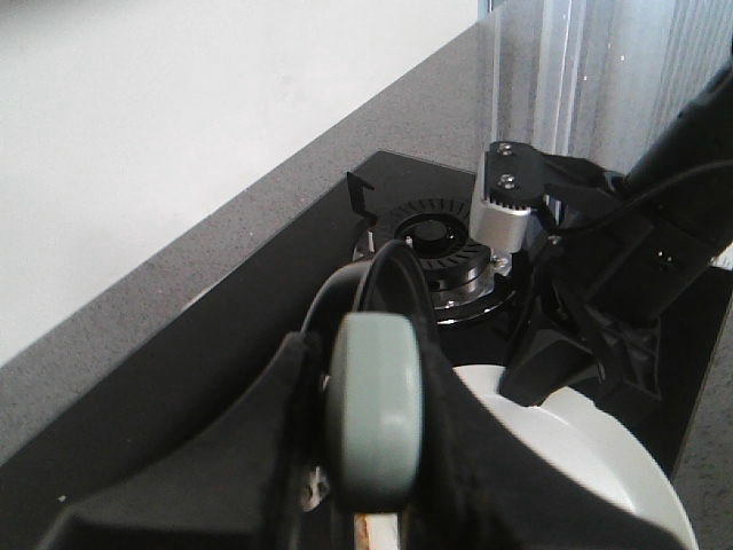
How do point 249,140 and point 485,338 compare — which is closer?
point 485,338

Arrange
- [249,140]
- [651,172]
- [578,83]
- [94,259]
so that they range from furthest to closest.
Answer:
[578,83], [249,140], [94,259], [651,172]

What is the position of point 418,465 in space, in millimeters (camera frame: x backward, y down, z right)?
(-90, 34, 8)

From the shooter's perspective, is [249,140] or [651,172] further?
[249,140]

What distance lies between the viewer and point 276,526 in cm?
6.5

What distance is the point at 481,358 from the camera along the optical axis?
0.451 m

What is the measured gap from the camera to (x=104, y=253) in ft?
1.835

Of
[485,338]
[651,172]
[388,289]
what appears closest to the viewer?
[388,289]

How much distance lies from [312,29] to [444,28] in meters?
0.345

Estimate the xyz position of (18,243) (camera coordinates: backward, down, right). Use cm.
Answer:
(-48.5, -0.5, -29.8)

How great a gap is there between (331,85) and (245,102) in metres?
0.157

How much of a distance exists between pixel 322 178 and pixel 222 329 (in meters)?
0.265

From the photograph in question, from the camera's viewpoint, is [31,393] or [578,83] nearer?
[31,393]

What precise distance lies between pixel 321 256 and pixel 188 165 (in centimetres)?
17.5

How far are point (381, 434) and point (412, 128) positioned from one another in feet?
2.387

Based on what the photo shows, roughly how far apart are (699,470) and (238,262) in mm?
442

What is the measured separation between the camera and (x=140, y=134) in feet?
1.797

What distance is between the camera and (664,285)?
0.871 feet

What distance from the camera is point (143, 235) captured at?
59.0cm

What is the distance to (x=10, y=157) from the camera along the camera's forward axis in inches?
17.99

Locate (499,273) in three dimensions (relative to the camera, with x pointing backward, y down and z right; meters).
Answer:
(-0.505, 0.021, 0.119)

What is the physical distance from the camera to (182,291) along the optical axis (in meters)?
0.575

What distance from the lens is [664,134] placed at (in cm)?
26.0
